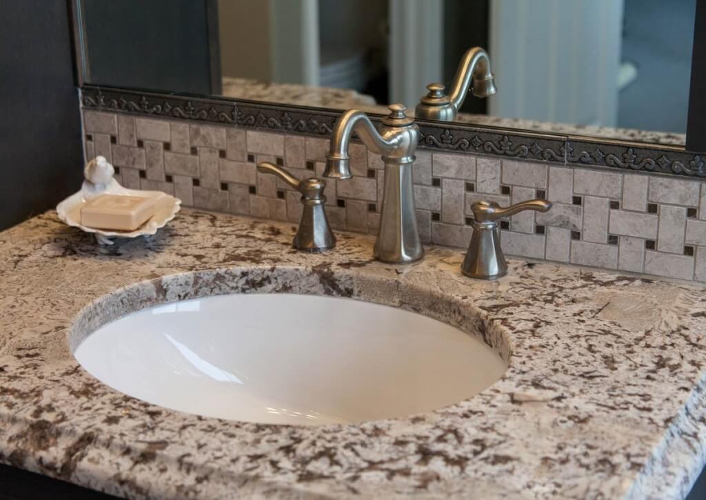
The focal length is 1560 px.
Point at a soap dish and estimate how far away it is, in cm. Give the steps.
Location: (114, 187)
Edge pixels: (61, 202), (175, 213)
Span in the image = √((175 − 61)² + (213 − 202)²) = 115 px
Actual span ≈ 12.9 cm
Depth = focal length × actual span ÷ span in the image = 1560 × 12.9 ÷ 115 = 175.0 cm
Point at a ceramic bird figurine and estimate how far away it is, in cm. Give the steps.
Location: (98, 178)
Edge pixels: (87, 199), (106, 159)
Span in the image = √((106 − 87)² + (199 − 159)²) = 44 px
Actual span ≈ 4.9 cm
Depth = focal length × actual span ÷ span in the image = 1560 × 4.9 ÷ 44 = 173.7 cm
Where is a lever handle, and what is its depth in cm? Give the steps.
Location: (500, 212)
Edge pixels: (473, 212), (551, 204)
Span in the image = √((551 − 473)² + (212 − 204)²) = 78 px
Actual span ≈ 8.0 cm
Depth = focal length × actual span ÷ span in the image = 1560 × 8.0 ÷ 78 = 160.0 cm
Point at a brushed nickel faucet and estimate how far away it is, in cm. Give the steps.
Location: (395, 176)
Edge pixels: (362, 112), (407, 262)
Span in the image = √((407 − 362)² + (262 − 112)²) = 157 px
Actual span ≈ 16.2 cm
Depth = focal length × actual span ÷ span in the image = 1560 × 16.2 ÷ 157 = 161.0 cm
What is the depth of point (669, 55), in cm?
156.5
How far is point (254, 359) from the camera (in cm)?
164.6
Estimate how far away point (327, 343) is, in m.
1.633
